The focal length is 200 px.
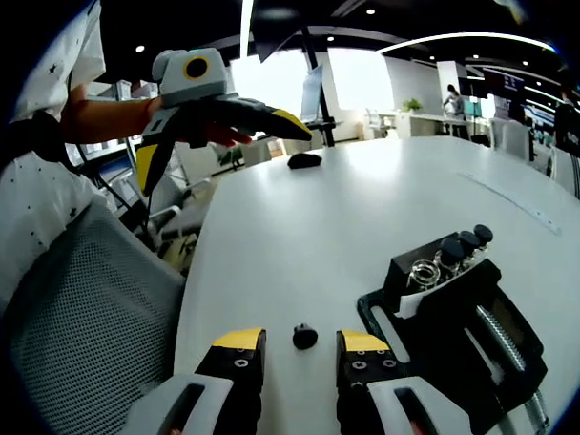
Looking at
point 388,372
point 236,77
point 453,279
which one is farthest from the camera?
point 236,77

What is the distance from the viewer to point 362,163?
49.0cm

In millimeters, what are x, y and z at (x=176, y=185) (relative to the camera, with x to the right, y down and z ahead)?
(-955, -287, 1512)

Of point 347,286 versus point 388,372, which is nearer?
point 388,372

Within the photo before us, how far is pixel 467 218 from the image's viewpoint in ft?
0.693

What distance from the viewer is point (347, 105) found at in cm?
405.5

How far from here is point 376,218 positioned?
0.858 ft

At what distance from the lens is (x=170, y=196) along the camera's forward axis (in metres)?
1.403

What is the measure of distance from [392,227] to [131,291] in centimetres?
32.2

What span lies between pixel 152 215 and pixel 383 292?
1.432m

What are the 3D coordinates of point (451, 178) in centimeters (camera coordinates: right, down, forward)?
(34.8, -9.3, 33.1)

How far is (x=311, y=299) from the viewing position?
171 mm

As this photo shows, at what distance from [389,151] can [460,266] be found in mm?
573

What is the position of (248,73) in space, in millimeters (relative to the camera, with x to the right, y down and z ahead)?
(-862, -2973, 3338)

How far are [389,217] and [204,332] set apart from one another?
0.265 metres

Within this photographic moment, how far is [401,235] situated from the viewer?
22.0 centimetres

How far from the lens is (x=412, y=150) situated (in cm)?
55.9

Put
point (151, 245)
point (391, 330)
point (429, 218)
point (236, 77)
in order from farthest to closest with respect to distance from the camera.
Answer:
point (236, 77), point (151, 245), point (429, 218), point (391, 330)

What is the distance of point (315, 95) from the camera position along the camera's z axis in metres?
0.735

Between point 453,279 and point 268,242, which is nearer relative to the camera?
point 453,279

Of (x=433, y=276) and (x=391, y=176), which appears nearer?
(x=433, y=276)

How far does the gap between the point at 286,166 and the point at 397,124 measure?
375.1 centimetres

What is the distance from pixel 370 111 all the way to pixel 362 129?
608 millimetres
